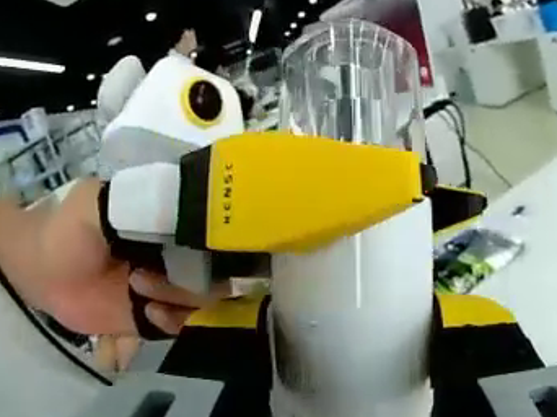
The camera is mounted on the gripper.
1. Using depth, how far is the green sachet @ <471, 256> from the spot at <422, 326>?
About 38.9 cm.
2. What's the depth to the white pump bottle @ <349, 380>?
About 8.1 cm.
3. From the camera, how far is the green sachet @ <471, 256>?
About 40.7 cm.
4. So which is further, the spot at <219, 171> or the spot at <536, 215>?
The spot at <536, 215>.
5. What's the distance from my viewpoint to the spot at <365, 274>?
About 8.0 cm.
